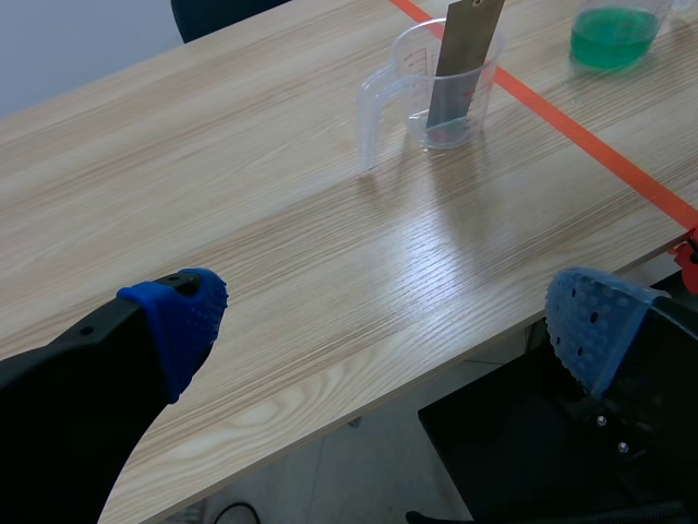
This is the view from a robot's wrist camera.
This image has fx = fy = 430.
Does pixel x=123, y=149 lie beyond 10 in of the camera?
Yes
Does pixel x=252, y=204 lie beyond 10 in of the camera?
Yes
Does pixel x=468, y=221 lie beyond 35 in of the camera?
No
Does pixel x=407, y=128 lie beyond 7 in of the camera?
Yes
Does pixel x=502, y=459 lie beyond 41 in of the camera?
No
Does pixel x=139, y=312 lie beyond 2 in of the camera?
Yes
